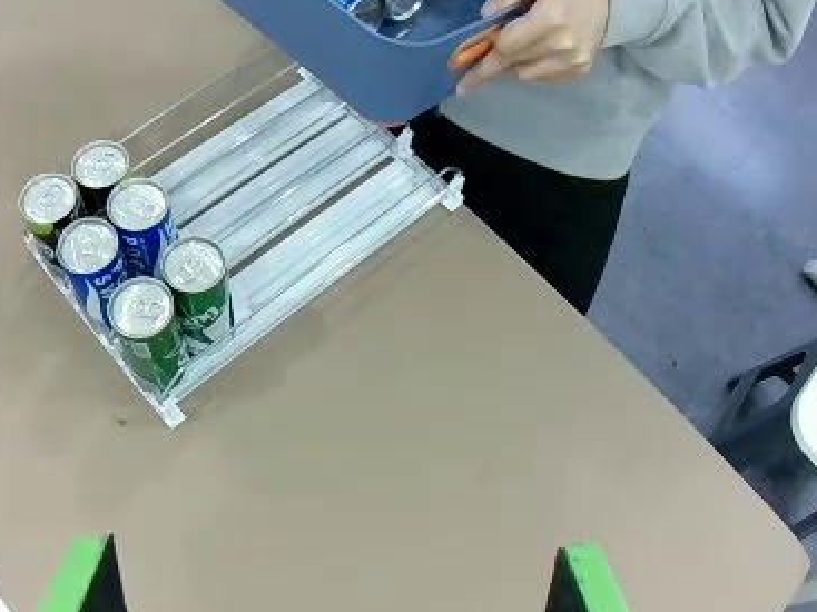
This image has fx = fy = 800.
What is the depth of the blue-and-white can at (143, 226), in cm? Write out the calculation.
Actual span: about 4.4 cm
Edges: (120, 235), (170, 217)
Span in the image = sqrt((170 - 120)^2 + (235 - 217)^2) = 53 px
Depth = focal length * actual span / span in the image = 800 * 4.4 / 53 = 66.4 cm
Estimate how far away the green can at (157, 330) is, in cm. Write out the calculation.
Actual span: about 4.7 cm
Edges: (121, 343), (178, 324)
Span in the image = sqrt((178 - 121)^2 + (343 - 324)^2) = 60 px
Depth = focal length * actual span / span in the image = 800 * 4.7 / 60 = 62.7 cm
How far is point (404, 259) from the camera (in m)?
0.79
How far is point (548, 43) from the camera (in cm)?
54.0
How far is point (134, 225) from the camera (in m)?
0.63
